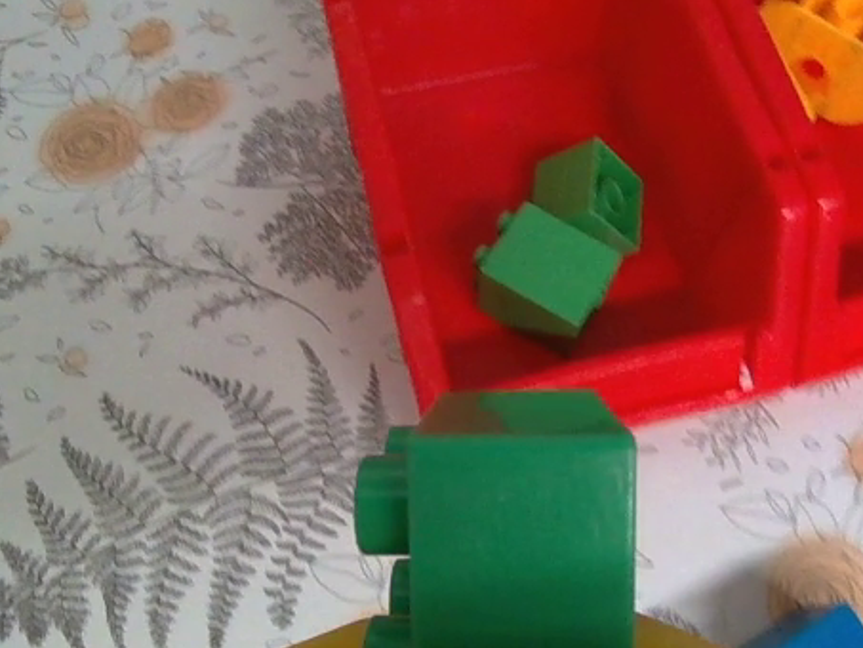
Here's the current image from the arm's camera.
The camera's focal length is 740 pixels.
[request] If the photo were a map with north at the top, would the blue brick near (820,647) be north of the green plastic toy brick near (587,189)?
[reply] No.
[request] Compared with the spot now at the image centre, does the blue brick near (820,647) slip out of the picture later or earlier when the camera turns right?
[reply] Later.
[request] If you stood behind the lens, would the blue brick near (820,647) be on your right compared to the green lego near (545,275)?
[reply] Yes.
